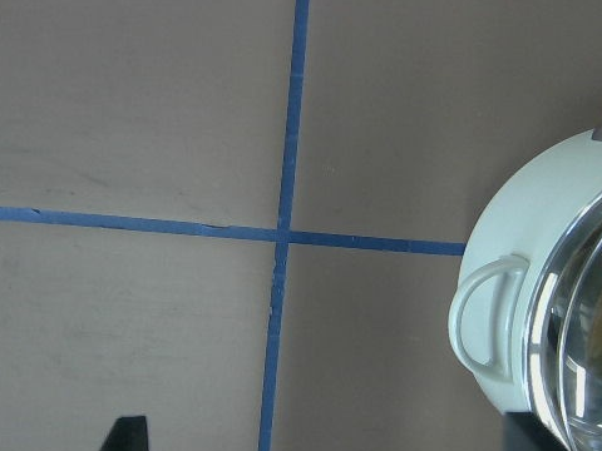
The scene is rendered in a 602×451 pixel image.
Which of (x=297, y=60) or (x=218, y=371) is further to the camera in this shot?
(x=218, y=371)

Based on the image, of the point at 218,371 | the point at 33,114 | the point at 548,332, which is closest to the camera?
the point at 548,332

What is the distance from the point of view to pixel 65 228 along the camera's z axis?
0.44 metres

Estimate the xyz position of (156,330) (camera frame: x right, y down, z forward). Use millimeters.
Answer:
(-114, 83, 455)

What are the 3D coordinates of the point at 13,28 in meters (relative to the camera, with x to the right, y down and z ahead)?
(-0.211, -0.145, 0.415)

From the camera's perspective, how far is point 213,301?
453 mm

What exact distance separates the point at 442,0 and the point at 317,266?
0.711 ft

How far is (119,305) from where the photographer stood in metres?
0.45

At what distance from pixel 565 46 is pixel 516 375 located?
24.9 cm

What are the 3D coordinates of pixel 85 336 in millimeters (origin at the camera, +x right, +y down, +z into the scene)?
(-170, 88, 453)

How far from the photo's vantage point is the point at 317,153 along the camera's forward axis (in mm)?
438

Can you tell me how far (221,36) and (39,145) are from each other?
0.16 meters

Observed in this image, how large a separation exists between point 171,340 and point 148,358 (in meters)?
0.02

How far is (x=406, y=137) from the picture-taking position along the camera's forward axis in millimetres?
438

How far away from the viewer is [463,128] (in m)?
0.44

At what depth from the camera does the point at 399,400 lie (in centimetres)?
47.0

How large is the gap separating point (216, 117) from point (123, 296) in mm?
157

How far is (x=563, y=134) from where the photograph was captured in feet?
1.45

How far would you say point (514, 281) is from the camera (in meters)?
0.33

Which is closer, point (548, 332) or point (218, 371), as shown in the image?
point (548, 332)

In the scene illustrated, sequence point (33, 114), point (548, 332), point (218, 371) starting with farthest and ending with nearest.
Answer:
1. point (218, 371)
2. point (33, 114)
3. point (548, 332)

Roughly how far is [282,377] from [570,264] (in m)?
0.24
